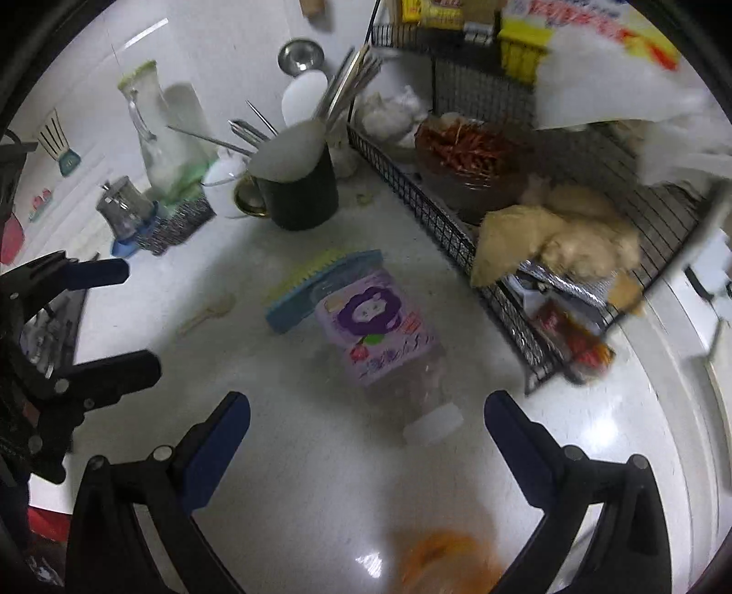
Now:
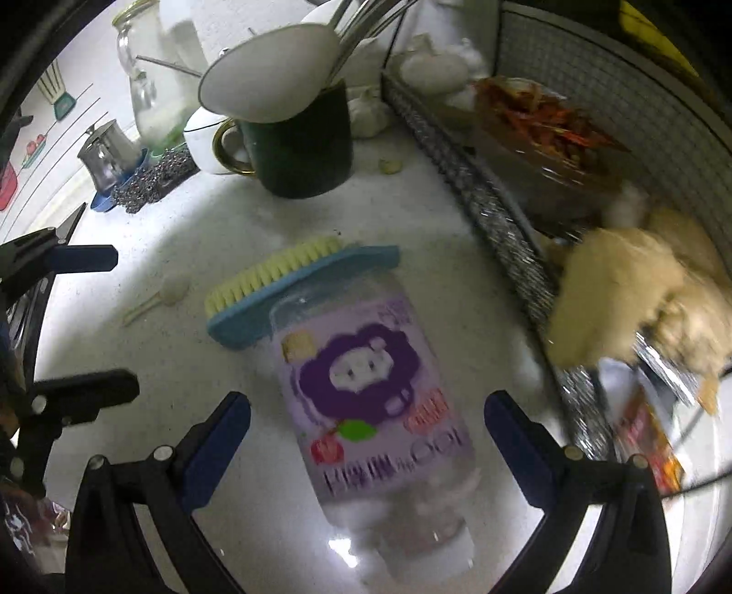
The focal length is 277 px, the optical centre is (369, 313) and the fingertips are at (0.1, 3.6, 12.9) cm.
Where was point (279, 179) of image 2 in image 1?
[288, 217]
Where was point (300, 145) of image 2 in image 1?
[301, 190]
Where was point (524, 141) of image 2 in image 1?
[451, 167]
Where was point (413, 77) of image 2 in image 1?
[371, 128]
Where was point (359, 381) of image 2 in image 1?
[370, 315]
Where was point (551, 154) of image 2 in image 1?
[473, 170]
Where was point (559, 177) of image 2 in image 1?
[478, 186]
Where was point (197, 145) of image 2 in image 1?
[217, 196]
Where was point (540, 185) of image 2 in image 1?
[466, 194]
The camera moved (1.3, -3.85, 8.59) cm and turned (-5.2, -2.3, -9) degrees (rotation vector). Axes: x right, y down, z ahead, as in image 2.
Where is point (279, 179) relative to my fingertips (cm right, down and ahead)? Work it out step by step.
Match in image 1: (288, 217)
Lens distortion: too large to triangulate
Depth by eye: about 19.1 cm
Right of the camera: about -7.0 cm
Down from the camera: about -10.5 cm
From the fingertips = (right, down, depth) - fingertips = (-7.0, -10.5, 19.1) - (0.1, 3.6, 12.9) = (-7.1, -14.1, 6.2) cm
Would the fingertips close on that exact spot? no
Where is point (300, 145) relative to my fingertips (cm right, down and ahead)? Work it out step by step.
Match in image 1: (301, 190)
Lens distortion: too large to triangulate
Depth by eye: about 16.5 cm
Right of the camera: about -4.8 cm
Down from the camera: about -11.8 cm
From the fingertips = (right, down, depth) - fingertips = (-4.8, -11.8, 16.5) - (0.1, 3.6, 12.9) = (-4.9, -15.4, 3.6) cm
Would the fingertips close on that exact spot? no
